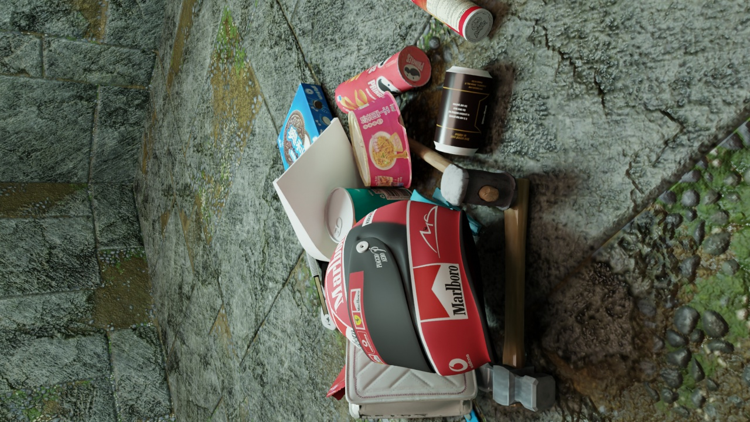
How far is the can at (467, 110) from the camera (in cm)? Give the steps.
Opposite edges: (470, 68), (456, 155)
Real size across the line of sight ≈ 13.7 cm
Size in pixels = √((470 - 456)² + (155 - 68)²) = 88 px
Focal length ≈ 540 px
Depth = focal length · real size / size in pixels = 540 · 13.7 / 88 = 84.1 cm
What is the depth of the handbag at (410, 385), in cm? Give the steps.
Opposite edges: (344, 378), (472, 408)
Real size across the line of sight ≈ 20.6 cm
Size in pixels = √((472 - 344)² + (408 - 378)²) = 131 px
Depth = focal length · real size / size in pixels = 540 · 20.6 / 131 = 84.9 cm
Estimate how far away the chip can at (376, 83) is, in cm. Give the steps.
Opposite edges: (339, 108), (428, 58)
Real size across the line of sight ≈ 19.6 cm
Size in pixels = √((428 - 339)² + (108 - 58)²) = 102 px
Depth = focal length · real size / size in pixels = 540 · 19.6 / 102 = 103.8 cm
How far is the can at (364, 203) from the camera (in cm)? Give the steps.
Opposite edges: (331, 239), (410, 191)
Real size across the line of sight ≈ 17.0 cm
Size in pixels = √((410 - 331)² + (239 - 191)²) = 92 px
Depth = focal length · real size / size in pixels = 540 · 17.0 / 92 = 99.8 cm
